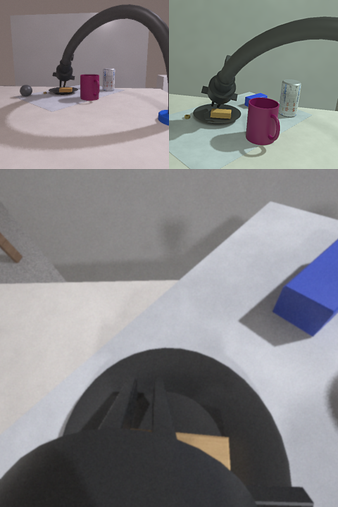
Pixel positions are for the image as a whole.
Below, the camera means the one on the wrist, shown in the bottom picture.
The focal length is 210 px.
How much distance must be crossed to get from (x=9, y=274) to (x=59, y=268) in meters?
1.315

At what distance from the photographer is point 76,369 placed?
0.201 m

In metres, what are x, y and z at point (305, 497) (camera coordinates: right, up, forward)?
(0.040, -0.047, 0.066)

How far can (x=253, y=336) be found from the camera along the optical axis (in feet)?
0.618

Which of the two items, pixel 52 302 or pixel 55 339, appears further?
pixel 52 302

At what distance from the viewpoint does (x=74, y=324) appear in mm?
230

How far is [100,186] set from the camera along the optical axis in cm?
48.0

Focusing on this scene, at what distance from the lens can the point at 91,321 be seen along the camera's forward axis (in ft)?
0.748

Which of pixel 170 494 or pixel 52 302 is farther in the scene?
pixel 52 302

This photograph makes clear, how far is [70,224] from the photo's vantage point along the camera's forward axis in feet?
1.899

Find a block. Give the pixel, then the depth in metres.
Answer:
[329, 281], 0.162 metres

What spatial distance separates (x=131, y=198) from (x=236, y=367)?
19.79 inches

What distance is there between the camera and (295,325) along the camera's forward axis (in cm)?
18.5

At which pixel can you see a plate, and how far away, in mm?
[194,408], 163 mm

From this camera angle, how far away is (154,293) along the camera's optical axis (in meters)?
0.232

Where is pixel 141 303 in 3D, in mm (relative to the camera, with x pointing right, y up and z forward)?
(-30, 38, 228)

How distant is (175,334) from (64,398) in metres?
0.120

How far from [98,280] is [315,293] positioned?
0.748 meters
